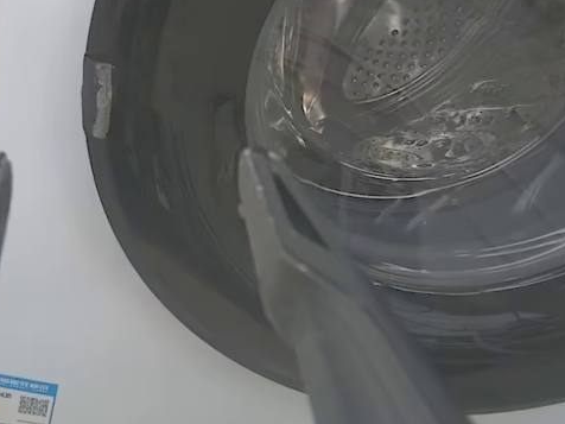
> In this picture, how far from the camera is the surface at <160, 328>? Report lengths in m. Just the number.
0.485
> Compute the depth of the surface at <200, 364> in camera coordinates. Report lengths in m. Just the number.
0.518
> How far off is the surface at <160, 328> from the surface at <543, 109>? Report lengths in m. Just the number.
0.334
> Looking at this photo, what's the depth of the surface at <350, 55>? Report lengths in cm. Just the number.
41.3
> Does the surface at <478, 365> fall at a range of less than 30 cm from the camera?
No.
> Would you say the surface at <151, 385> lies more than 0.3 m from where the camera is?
Yes.
